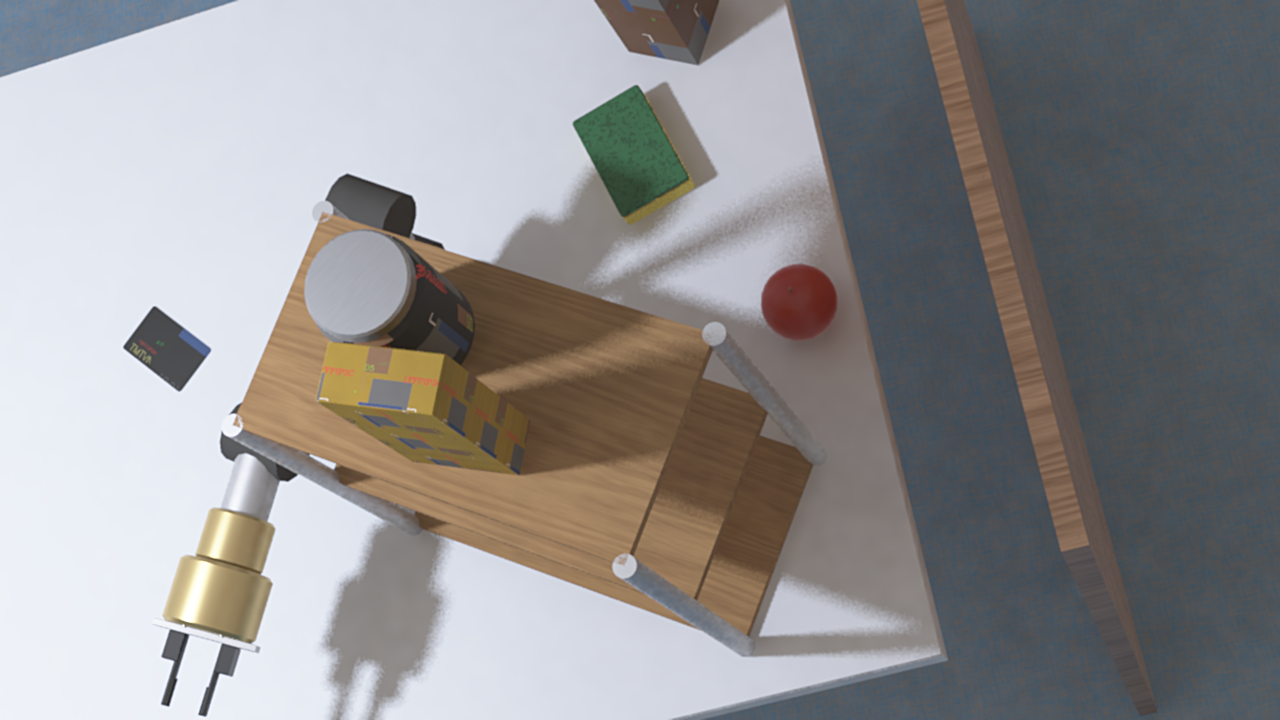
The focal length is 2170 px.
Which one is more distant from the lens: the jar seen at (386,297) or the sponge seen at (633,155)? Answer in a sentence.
The sponge is farther.
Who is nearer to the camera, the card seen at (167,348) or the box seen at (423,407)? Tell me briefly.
Closer: the box
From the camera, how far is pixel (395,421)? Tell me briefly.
About 4.9 feet.
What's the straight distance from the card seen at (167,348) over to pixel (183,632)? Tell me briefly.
1.3 feet
